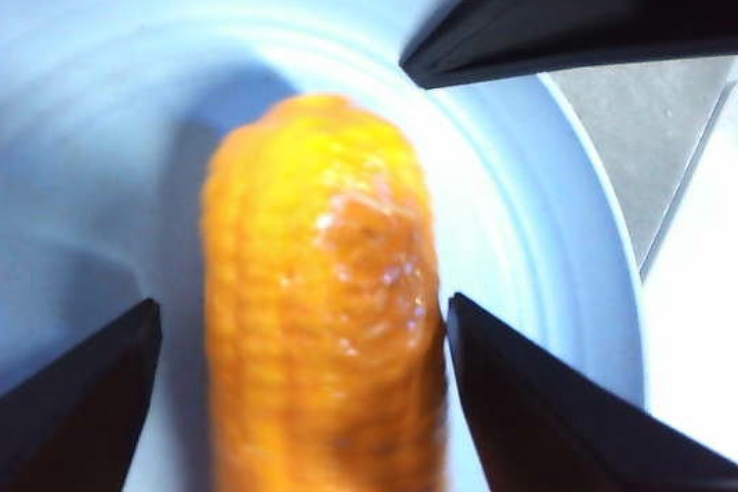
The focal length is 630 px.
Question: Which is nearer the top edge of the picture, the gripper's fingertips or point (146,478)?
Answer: The gripper's fingertips are closer to the top edge than point (146,478).

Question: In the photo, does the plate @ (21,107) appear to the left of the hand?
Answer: Yes

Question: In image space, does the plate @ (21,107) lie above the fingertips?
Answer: Yes.

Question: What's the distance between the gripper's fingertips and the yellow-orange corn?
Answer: Around 0.7 inches, I'd say.

